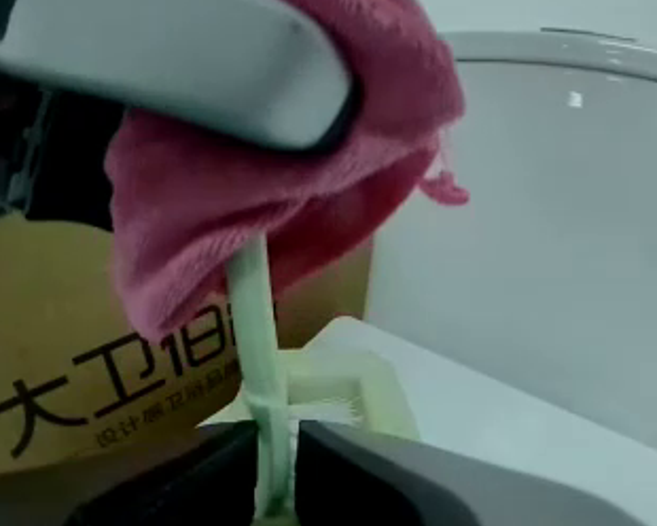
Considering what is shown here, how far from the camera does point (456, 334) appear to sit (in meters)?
0.334

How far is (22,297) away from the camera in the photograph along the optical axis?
18.7 cm

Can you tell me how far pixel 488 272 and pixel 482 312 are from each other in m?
0.042

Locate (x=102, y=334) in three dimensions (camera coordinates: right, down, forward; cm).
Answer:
(-21.3, 6.9, 25.2)

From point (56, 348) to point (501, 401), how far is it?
0.411 meters

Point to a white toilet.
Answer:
(628,223)

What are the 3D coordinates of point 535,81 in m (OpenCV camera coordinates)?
(0.172, -0.144, 0.225)

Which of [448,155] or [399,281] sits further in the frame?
[399,281]

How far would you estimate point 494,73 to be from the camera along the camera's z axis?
9.48 inches

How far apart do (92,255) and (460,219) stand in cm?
34.0

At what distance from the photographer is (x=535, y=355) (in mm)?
287

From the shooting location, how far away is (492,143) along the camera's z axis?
262 mm

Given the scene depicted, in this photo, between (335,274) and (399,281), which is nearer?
(399,281)

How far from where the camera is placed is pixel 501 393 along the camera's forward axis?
28.0cm

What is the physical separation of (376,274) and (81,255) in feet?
1.021

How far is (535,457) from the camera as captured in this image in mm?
219

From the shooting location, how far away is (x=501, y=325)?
302mm

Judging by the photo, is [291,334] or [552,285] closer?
[552,285]
